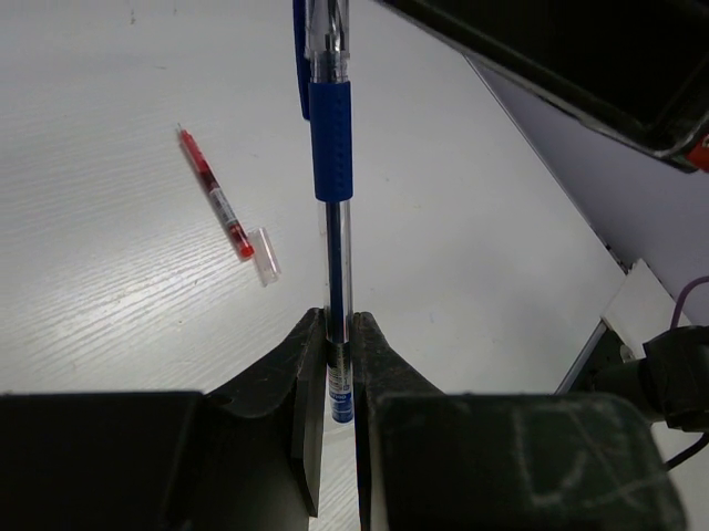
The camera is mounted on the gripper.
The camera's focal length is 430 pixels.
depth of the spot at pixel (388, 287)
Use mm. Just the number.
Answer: 392
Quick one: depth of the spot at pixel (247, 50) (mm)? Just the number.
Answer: 423
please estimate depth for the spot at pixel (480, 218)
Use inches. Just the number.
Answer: 19.8
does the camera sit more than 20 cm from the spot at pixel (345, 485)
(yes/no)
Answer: yes
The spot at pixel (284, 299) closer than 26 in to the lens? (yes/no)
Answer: yes
